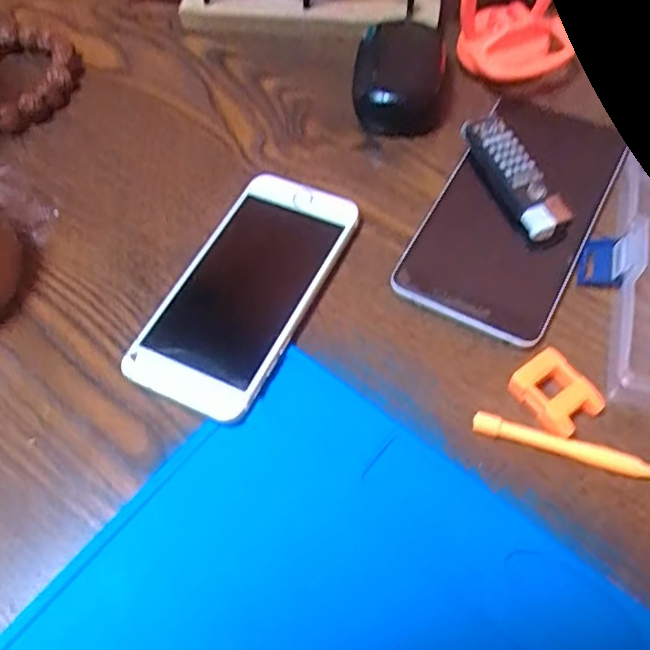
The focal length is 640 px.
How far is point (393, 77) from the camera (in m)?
0.368
